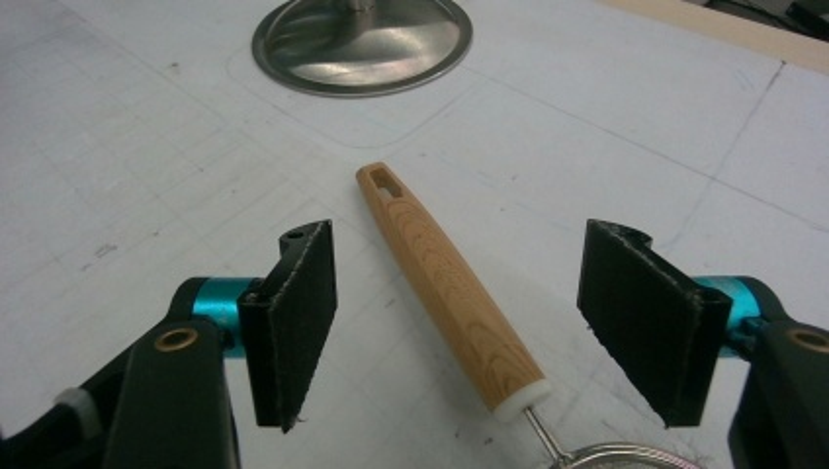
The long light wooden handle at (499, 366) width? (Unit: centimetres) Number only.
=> 2.1
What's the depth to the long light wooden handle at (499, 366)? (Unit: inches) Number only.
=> 5.0
